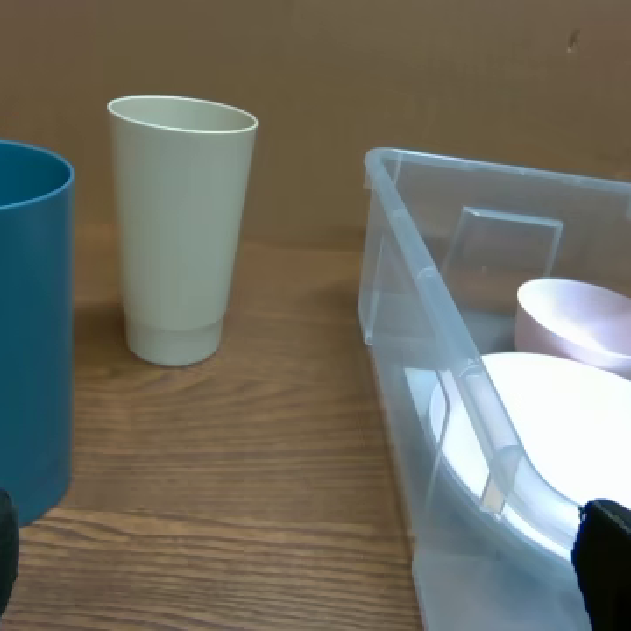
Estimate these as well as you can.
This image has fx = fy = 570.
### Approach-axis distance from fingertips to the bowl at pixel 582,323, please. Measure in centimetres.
33.1cm

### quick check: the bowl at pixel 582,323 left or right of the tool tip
right

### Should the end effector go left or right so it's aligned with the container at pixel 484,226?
right

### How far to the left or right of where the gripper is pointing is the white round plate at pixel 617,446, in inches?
7.7in right

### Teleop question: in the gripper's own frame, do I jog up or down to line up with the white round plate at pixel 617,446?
down

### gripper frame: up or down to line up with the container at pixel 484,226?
down

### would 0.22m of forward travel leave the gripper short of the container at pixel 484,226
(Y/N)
Y

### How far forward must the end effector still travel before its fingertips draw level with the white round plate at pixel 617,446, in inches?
8.3in

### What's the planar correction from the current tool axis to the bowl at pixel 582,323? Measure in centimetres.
22.2cm right; 13.0cm down

